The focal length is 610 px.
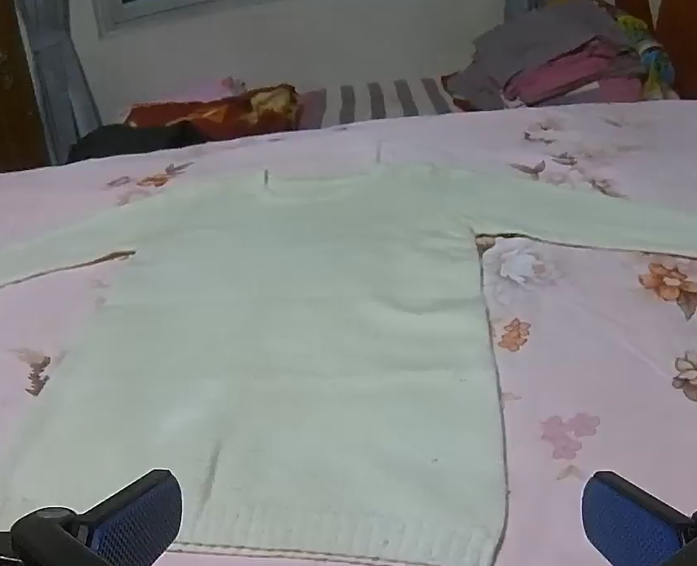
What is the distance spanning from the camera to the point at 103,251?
2.256ft

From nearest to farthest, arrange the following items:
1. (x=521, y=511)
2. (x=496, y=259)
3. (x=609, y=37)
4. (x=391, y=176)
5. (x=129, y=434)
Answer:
(x=521, y=511), (x=129, y=434), (x=496, y=259), (x=391, y=176), (x=609, y=37)

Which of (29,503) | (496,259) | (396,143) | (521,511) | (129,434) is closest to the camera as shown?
(521,511)

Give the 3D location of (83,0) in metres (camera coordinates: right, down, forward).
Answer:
(-1.077, -1.157, 2.107)

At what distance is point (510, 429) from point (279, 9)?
2.18 m

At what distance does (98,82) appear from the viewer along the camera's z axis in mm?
2273

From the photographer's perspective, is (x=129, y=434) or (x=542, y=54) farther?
(x=542, y=54)

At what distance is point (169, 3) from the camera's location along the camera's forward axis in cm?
216.9

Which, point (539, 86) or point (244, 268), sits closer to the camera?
point (244, 268)

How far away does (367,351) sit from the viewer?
47.0 centimetres

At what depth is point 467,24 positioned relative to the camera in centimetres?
220.2

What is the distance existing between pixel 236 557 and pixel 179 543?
3.9cm

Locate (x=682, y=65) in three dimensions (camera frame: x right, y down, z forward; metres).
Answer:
(1.030, -0.705, 1.612)

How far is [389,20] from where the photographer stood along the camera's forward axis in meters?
2.20

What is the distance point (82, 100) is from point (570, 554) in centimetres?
244.2

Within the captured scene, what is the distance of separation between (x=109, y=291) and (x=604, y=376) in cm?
48.2

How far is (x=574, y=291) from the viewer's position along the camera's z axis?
503 mm

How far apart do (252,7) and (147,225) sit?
5.806 ft

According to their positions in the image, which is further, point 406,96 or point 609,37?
point 406,96

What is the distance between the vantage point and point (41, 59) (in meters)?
2.08

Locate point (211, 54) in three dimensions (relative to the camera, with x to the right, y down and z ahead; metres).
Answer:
(-0.549, -0.912, 2.256)

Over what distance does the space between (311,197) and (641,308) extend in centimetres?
40.7

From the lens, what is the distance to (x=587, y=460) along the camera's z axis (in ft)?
1.15
